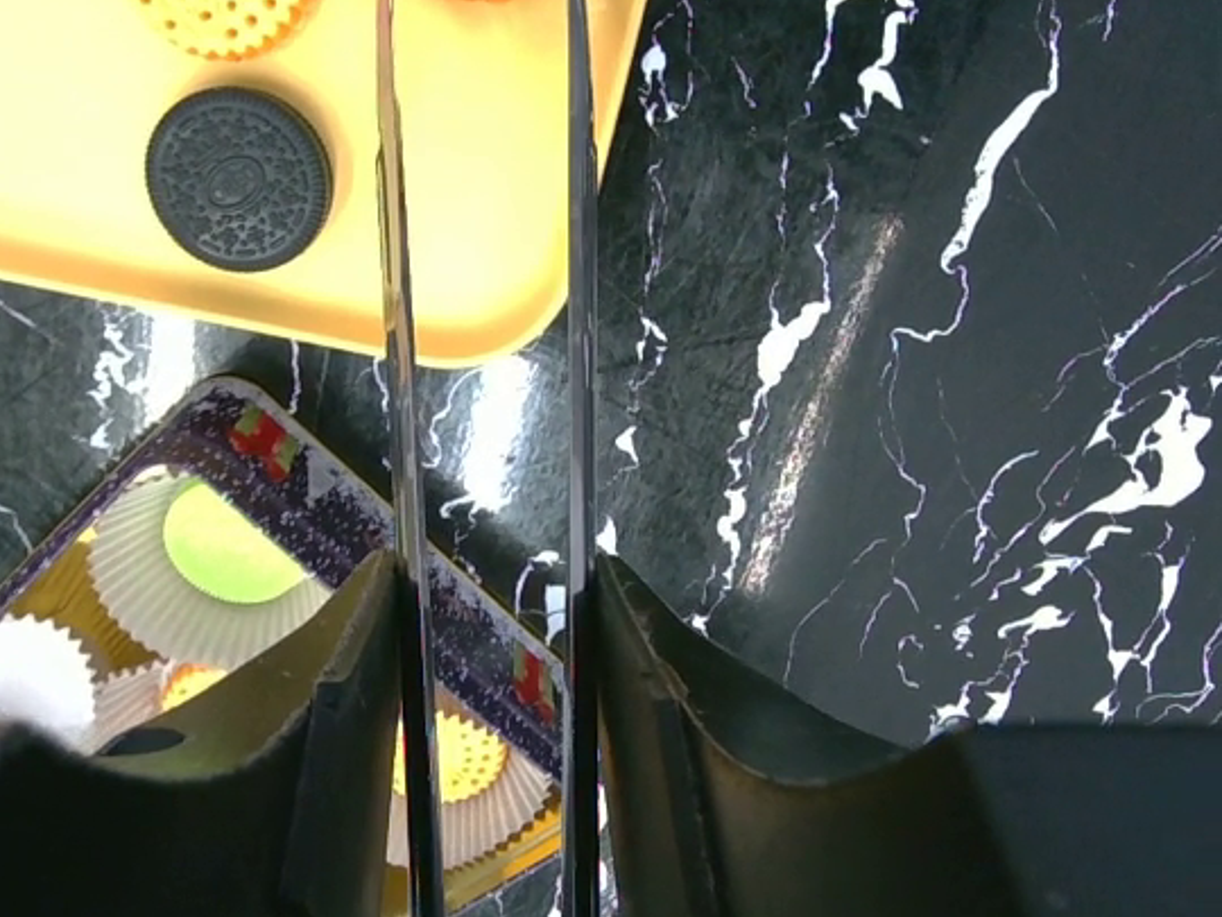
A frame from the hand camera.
Would the black cookie be on the left or right hand side of a person facing the camera head-on?
Right
If I add a logo on one half, which half keeps it off the black cookie, left or right?
Right
